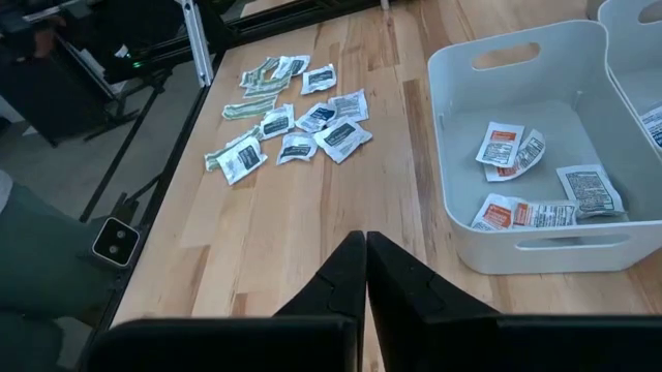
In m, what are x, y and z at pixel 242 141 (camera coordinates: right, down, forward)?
(-0.124, -0.058, 0.440)

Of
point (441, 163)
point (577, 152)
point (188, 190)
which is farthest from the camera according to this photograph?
point (188, 190)

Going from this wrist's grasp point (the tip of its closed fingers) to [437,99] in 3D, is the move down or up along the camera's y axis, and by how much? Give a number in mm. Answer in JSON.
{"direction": "up", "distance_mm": 98}

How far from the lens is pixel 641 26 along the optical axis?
0.949ft

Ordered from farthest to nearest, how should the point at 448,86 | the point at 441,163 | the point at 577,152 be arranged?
the point at 448,86, the point at 577,152, the point at 441,163

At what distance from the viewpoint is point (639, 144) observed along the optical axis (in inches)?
9.03

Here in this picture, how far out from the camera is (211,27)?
0.601 metres

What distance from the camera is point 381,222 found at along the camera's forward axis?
0.311m

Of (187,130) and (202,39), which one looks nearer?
(187,130)

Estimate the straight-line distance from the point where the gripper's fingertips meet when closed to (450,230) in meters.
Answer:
0.198

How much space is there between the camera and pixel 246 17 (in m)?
0.648

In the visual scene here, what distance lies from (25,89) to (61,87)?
0.699ft

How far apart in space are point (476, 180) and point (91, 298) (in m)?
0.409

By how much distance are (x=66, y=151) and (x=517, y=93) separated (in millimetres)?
2996

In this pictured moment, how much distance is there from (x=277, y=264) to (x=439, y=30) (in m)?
0.384

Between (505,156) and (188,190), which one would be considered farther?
(188,190)

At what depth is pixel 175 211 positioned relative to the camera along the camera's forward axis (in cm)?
40.3

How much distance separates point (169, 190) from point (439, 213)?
335 mm

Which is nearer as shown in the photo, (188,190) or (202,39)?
(188,190)

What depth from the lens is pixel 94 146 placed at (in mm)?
2336

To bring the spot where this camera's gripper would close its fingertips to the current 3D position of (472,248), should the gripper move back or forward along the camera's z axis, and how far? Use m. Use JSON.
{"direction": "forward", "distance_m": 0.117}

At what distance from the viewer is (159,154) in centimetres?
202.3

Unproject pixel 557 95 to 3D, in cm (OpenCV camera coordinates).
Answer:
(21.4, -8.7, 32.4)

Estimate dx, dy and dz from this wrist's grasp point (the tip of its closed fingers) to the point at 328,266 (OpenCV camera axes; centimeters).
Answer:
(-1.3, 0.1, -3.0)

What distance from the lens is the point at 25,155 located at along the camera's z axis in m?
2.545

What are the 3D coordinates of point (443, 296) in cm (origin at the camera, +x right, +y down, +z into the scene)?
(2.0, 2.1, 6.4)

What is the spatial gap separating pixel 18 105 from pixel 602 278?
3.074 meters
